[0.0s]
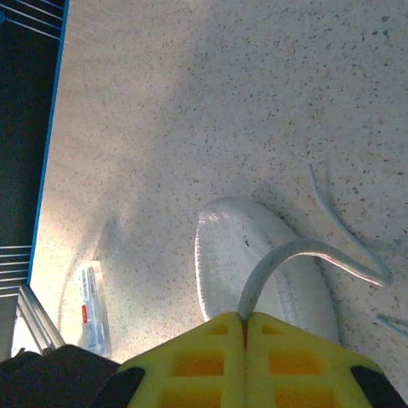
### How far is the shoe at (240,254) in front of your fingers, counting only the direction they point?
About 5.1 inches.

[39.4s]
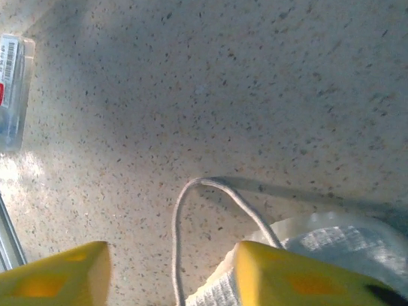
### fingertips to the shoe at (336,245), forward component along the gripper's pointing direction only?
1.5 inches more.

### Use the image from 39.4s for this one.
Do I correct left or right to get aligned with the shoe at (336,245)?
Looks like right.

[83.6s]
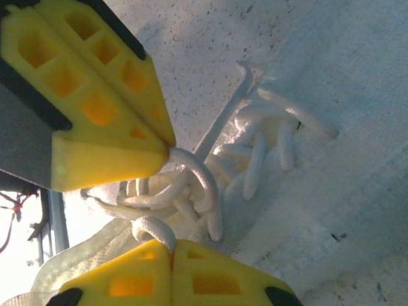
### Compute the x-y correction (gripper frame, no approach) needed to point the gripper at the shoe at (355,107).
You'd go 2.7 inches to the right and 1.5 inches up.

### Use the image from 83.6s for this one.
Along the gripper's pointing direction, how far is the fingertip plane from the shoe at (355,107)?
Something like 1.4 inches.

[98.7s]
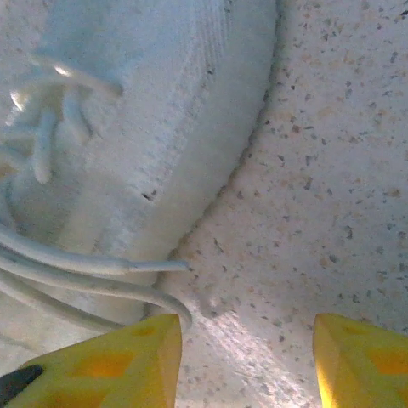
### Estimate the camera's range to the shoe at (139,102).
The camera is 4.4 inches from the shoe at (139,102).

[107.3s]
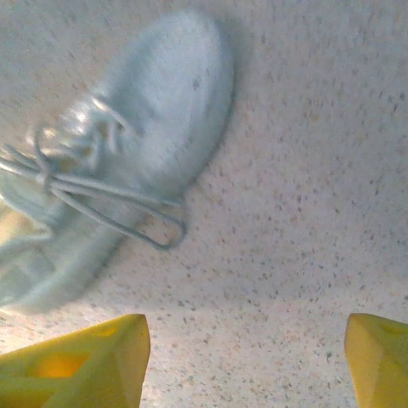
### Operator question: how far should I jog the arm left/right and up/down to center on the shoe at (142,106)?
2.7 inches to the left and 1.4 inches up to line up with the shoe at (142,106).

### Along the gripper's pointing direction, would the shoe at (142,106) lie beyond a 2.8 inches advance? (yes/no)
Yes

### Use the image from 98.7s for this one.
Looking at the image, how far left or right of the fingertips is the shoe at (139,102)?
That's 1.4 inches to the left.

